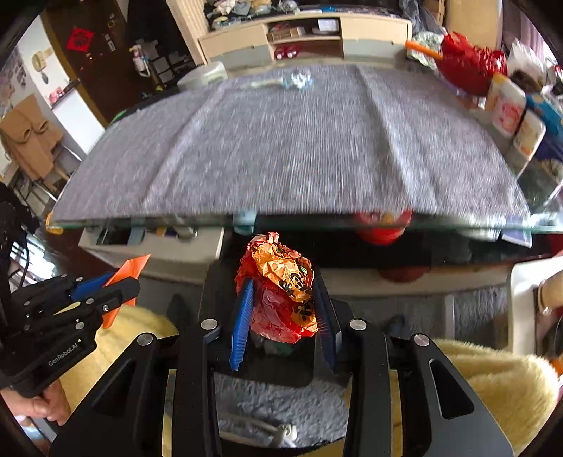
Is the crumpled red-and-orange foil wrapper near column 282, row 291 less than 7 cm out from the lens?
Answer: No
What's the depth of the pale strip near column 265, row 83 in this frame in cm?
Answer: Along the camera's viewing axis, the pale strip near column 265, row 83 is 34.7 cm out.
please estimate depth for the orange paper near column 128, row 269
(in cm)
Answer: The orange paper near column 128, row 269 has a depth from the camera of 14.8 cm.
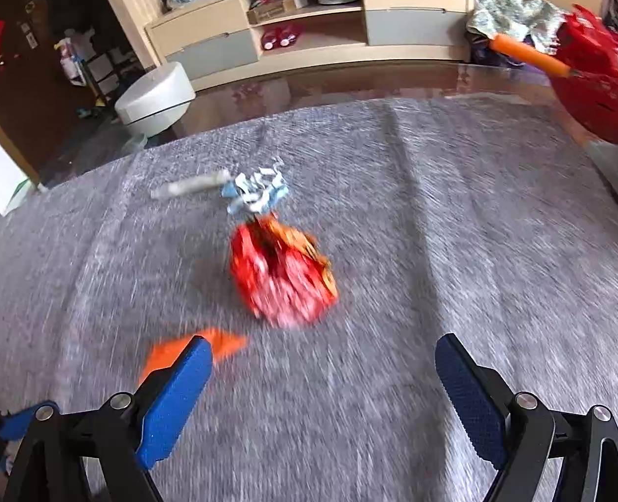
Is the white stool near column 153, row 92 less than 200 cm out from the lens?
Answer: Yes
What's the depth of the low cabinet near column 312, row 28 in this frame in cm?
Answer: Along the camera's viewing axis, the low cabinet near column 312, row 28 is 130.6 cm out.
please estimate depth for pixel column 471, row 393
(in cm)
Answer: Pixel column 471, row 393 has a depth from the camera of 7.5 cm.
